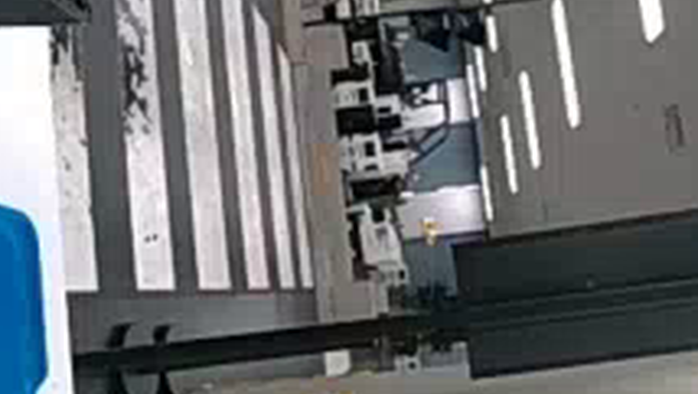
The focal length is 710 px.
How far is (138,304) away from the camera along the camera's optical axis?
8.791 ft

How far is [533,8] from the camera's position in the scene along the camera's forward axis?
7178mm

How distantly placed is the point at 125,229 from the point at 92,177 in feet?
0.940

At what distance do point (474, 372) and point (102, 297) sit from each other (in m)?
1.323

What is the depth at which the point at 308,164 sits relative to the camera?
728.8cm

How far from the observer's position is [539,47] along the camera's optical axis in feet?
23.827

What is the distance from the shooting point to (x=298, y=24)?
7.024m

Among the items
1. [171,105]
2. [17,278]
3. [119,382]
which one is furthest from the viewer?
[171,105]

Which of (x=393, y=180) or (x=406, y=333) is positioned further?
(x=393, y=180)

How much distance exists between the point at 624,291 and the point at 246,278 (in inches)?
116.41

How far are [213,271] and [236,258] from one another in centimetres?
45.7

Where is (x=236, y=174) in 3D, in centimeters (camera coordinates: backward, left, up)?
(-433.3, 68.6, 13.6)

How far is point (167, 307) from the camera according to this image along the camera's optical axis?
9.770 ft

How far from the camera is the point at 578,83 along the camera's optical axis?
21.443 feet

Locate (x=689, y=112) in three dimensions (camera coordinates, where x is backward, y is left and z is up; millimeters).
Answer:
(-4084, -1965, 487)

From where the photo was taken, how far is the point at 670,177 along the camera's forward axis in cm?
449.2

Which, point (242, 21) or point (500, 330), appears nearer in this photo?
point (500, 330)

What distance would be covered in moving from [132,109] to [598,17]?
415.6 centimetres

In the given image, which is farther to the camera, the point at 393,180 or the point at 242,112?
the point at 393,180

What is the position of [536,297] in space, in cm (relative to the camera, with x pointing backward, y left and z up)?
(-165.8, -44.0, -23.9)

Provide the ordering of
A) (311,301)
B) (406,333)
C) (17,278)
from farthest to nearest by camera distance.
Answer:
(311,301), (406,333), (17,278)

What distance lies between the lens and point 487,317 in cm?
164.8

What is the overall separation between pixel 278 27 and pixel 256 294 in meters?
2.916
